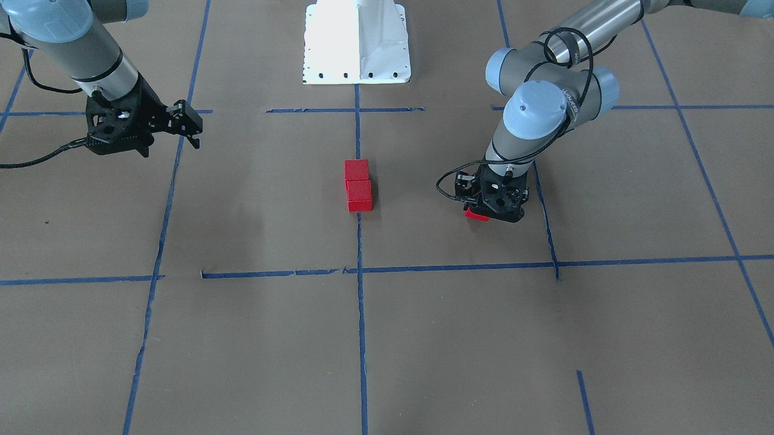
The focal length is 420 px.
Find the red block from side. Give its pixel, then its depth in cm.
(354, 169), 87.2 cm
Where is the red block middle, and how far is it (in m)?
(360, 193), 0.848 m
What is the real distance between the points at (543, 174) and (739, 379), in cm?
53.2
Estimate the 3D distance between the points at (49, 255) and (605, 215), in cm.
114.8
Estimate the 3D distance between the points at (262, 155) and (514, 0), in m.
0.84
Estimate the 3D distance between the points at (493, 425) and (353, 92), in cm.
77.6
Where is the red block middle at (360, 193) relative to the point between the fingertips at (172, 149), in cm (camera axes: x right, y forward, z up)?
33.3, 9.4, -7.4
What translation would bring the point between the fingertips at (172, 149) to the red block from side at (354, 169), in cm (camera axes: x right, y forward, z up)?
32.0, 11.8, -2.2
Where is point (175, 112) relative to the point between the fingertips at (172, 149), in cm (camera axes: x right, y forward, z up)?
4.9, -8.3, 4.5
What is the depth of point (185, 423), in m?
0.71
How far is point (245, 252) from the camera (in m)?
0.84
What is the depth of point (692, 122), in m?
1.02
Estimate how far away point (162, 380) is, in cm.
73.9
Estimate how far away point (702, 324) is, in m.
0.82
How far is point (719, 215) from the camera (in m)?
0.92
